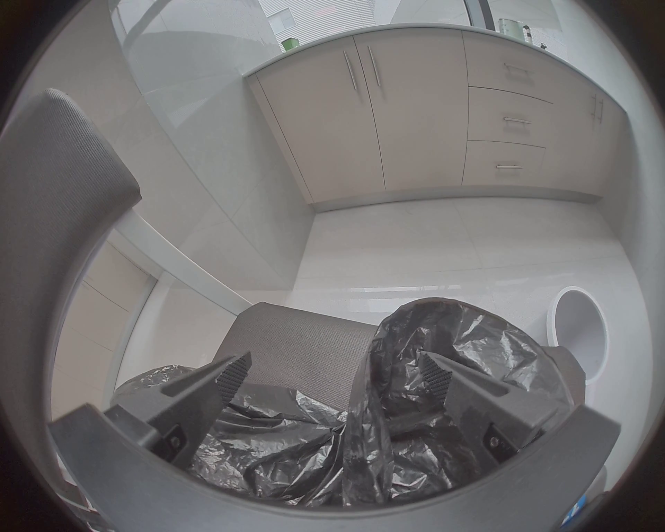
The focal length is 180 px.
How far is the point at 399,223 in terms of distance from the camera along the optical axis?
81.6cm

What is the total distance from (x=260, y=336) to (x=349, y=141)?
758 millimetres

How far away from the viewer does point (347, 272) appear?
2.425ft

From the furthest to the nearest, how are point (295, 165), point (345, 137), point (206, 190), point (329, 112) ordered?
point (295, 165), point (345, 137), point (329, 112), point (206, 190)

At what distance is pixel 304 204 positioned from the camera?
0.90 metres

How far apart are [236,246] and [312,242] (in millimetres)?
439

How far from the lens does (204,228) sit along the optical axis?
0.41m

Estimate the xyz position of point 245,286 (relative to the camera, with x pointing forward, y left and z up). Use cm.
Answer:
(78.2, 40.3, -9.1)

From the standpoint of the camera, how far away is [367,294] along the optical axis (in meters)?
0.65

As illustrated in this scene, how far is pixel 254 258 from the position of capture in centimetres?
57.8

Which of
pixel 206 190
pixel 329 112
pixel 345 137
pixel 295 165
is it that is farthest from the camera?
pixel 295 165

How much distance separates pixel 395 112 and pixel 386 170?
0.25m

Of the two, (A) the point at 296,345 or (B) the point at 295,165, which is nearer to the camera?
(A) the point at 296,345

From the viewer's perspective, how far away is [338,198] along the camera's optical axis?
3.054 ft

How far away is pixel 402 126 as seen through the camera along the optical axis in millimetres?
552

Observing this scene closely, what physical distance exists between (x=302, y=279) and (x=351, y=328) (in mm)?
645

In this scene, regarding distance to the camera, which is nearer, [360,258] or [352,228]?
[360,258]

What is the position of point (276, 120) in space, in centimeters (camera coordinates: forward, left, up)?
(57.9, 22.5, 58.8)

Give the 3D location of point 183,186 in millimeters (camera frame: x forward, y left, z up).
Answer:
(312, 337, 181)

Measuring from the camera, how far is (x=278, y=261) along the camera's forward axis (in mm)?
677

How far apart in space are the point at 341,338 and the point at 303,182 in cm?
83.8

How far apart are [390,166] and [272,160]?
497mm

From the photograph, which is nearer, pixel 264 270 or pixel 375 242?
pixel 264 270
